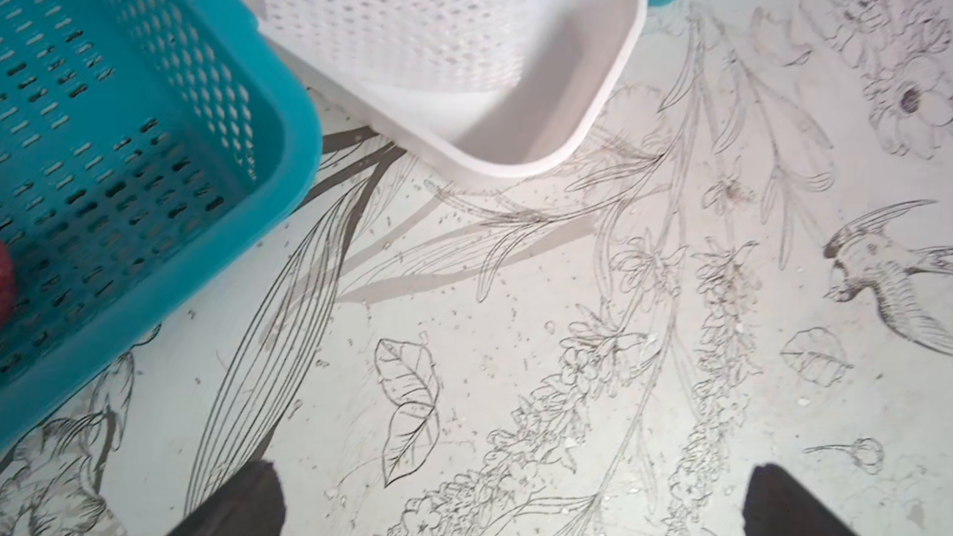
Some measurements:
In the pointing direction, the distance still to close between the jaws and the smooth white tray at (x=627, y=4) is 24.9 cm.
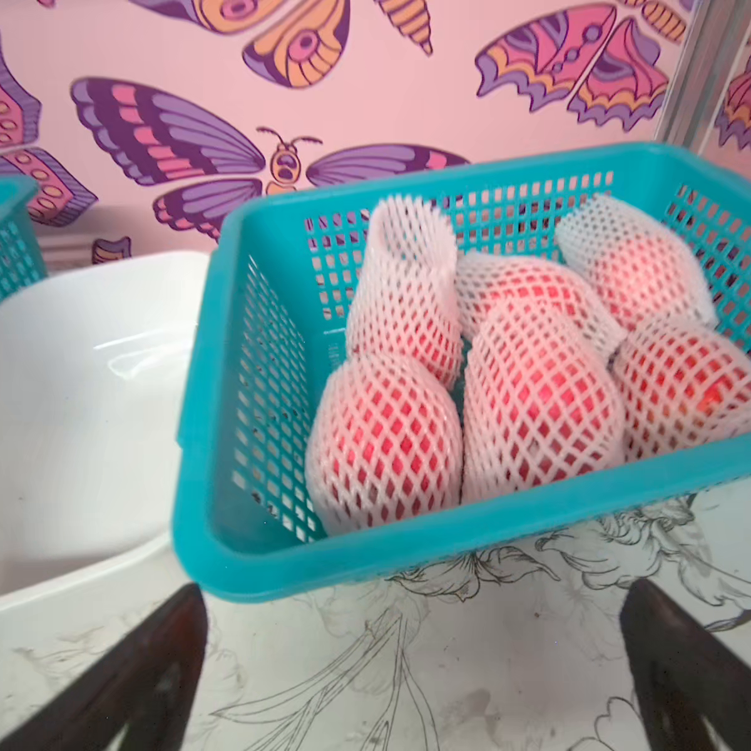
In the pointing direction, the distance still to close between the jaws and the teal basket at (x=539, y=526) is 3.8 cm.
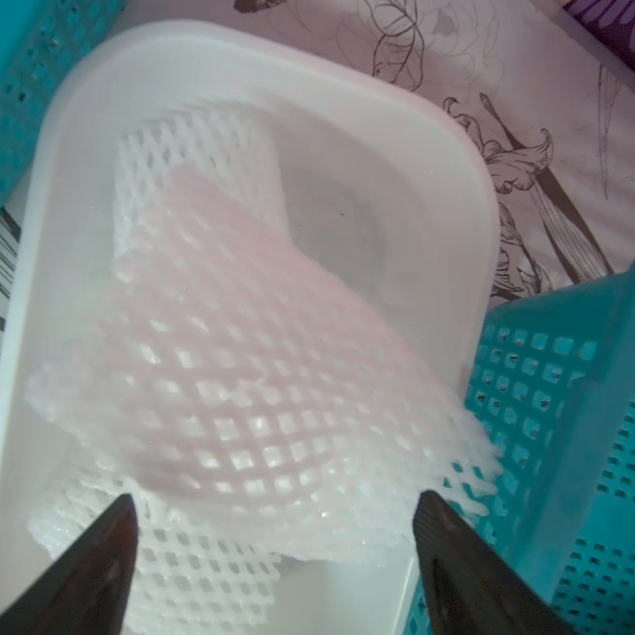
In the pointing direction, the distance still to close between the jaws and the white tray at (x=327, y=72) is 7.8 cm.
